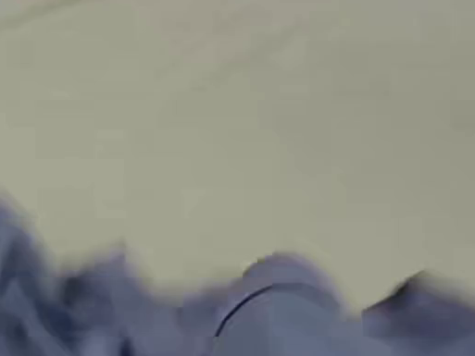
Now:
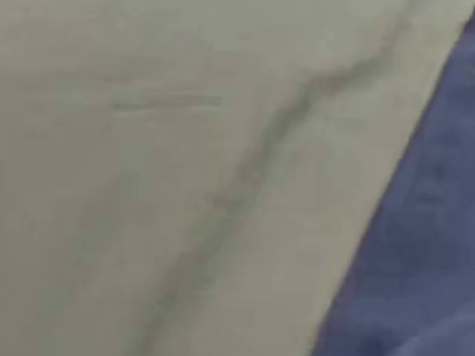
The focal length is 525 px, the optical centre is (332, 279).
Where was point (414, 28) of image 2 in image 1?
out of view
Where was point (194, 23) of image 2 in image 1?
out of view
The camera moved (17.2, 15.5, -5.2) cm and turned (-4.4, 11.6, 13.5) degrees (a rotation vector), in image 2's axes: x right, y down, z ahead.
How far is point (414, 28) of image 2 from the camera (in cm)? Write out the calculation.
Same point in image 1: out of view, so can't triangulate
Depth by eye ≈ 34.8 cm
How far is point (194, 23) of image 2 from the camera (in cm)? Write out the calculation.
Same point in image 1: out of view, so can't triangulate
Depth by eye ≈ 32.5 cm
